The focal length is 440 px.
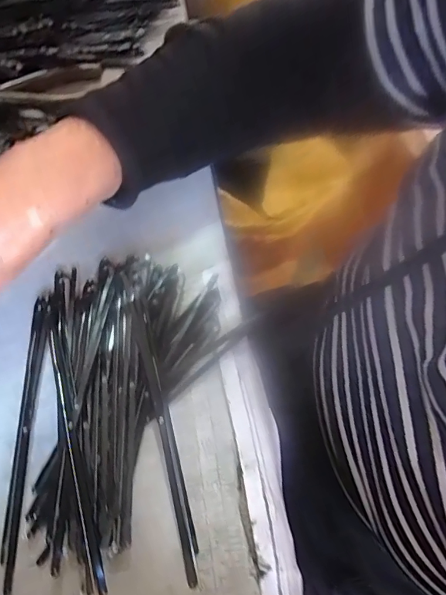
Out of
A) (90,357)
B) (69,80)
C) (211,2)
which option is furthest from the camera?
(211,2)

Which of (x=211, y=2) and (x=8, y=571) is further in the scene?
(x=211, y=2)

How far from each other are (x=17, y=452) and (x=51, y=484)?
31 millimetres

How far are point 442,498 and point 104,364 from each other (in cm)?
19.1

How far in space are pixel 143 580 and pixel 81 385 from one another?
0.381 ft

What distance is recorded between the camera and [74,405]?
0.786ft

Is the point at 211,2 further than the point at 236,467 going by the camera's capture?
Yes

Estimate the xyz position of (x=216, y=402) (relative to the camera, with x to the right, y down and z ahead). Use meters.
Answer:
(-0.007, 0.069, 0.274)

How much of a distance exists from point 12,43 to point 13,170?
21.4cm

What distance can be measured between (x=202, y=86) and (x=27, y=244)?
0.156m

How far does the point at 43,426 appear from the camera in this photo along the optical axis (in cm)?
24.3

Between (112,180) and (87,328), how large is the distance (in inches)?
3.62

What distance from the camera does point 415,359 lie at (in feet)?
0.820

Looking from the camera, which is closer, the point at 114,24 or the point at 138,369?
the point at 138,369

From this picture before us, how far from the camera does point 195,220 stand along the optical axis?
35.0 cm

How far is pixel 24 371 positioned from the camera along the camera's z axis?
265 millimetres

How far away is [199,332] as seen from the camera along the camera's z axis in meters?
0.294

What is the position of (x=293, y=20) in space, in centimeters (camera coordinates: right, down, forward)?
(3.4, -16.0, 32.4)

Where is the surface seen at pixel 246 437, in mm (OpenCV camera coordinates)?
(11, 86, 258)

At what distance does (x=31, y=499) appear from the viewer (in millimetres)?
220

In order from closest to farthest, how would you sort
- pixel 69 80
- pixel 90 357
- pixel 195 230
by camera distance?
pixel 90 357, pixel 195 230, pixel 69 80

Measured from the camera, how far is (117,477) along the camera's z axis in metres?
0.227

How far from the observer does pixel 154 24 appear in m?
0.460
